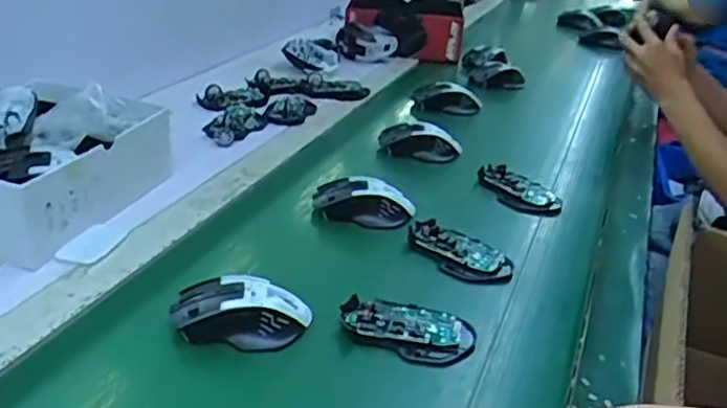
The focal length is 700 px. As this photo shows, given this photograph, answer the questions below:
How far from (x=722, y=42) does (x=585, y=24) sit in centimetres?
27.6

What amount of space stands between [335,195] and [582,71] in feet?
2.691

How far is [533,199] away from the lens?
86.3 centimetres

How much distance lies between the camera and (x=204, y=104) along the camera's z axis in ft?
3.589

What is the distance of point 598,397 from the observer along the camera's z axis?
1.836ft

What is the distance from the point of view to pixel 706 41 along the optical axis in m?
1.399

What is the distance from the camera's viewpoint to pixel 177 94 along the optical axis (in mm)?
1096

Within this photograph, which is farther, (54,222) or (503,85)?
(503,85)

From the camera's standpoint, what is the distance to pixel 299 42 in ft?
4.378

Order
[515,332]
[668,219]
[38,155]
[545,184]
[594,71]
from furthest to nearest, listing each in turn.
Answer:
1. [594,71]
2. [668,219]
3. [545,184]
4. [38,155]
5. [515,332]

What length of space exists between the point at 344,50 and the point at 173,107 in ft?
1.405

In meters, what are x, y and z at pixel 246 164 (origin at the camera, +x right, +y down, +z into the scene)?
(-0.147, -0.049, 0.881)

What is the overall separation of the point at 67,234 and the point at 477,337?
40.9cm

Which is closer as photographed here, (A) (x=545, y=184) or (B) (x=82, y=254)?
(B) (x=82, y=254)

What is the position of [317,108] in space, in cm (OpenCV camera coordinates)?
(-7.3, -15.3, 112.1)

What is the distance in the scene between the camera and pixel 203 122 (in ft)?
3.326

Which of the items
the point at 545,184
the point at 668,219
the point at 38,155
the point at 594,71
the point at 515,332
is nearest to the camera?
the point at 515,332

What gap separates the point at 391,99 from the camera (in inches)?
45.80

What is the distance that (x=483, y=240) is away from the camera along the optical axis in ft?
2.423

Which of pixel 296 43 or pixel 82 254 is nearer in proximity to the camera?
pixel 82 254

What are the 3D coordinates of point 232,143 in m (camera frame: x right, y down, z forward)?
(-0.180, -0.083, 0.960)

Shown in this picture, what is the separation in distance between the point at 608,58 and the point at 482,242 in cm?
81.0

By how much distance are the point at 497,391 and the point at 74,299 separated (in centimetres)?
37.0
